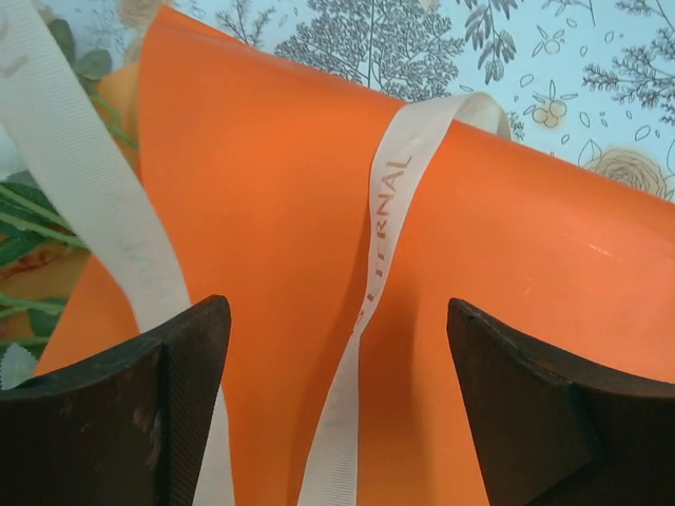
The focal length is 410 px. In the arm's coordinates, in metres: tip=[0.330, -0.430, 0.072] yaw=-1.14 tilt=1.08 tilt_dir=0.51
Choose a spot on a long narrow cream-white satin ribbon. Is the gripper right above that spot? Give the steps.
Long narrow cream-white satin ribbon: at (74, 160)
Where the gripper would land: (346, 310)
Gap right in the image ≈ -0.108 m
Gap up in the image ≈ 0.060 m
Image right, in the arm's axes = (cos(yaw), sin(yaw)) = (cos(-1.14), sin(-1.14)) = (0.418, -0.909)
Image up, in the arm's axes = (-sin(yaw), cos(yaw)) = (0.909, 0.418)
Move = gap right × image right + gap up × image up = -0.108 × (0.418, -0.909) + 0.060 × (0.909, 0.418) = (0.009, 0.123) m
Goal = tip + move = (0.330, -0.430) + (0.009, 0.123) = (0.339, -0.307) m
Distance to move = √(0.009² + 0.123²) = 0.123 m
Lined up (within 0.02 m)? 0.123 ≥ 0.02, so no
